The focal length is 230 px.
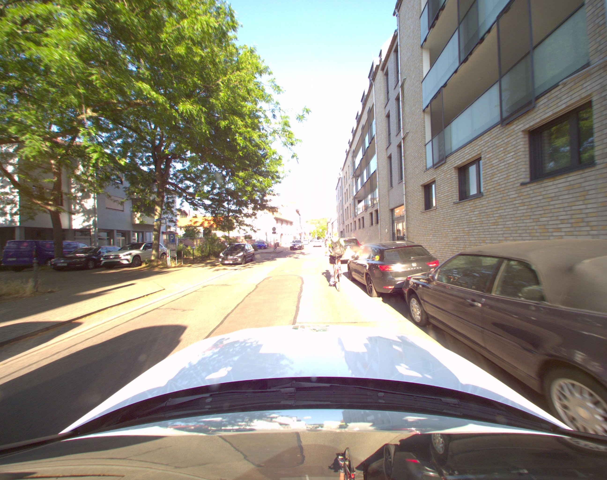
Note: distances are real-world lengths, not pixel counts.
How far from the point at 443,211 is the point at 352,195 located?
23024 mm

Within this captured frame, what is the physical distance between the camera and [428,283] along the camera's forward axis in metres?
3.63

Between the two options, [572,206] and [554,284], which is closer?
[554,284]

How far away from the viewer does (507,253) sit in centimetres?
238

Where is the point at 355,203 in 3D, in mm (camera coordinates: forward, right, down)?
(30884, 6507, -4735)

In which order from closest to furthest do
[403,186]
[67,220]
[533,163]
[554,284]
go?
1. [554,284]
2. [533,163]
3. [403,186]
4. [67,220]

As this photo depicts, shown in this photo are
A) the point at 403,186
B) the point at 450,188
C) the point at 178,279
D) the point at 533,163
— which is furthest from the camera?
the point at 403,186

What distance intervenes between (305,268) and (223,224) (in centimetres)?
1130

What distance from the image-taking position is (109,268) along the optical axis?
14.2 meters

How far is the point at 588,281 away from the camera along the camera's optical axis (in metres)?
1.71

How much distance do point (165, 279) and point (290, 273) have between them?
17.3ft

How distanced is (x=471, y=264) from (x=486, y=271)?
0.98 ft

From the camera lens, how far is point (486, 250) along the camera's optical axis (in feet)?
8.71

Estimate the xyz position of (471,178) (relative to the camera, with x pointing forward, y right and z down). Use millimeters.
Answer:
(7749, 5580, -2031)

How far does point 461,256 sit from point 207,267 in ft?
44.2

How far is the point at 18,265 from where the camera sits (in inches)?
548

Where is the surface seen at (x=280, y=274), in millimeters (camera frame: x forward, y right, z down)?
(10461, -1249, 1628)

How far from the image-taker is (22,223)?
15875 mm

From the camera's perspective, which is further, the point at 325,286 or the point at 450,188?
the point at 450,188

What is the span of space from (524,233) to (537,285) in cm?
468

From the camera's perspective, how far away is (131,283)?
8908mm

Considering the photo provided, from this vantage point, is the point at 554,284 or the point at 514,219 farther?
the point at 514,219

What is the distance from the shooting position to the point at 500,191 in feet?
19.8
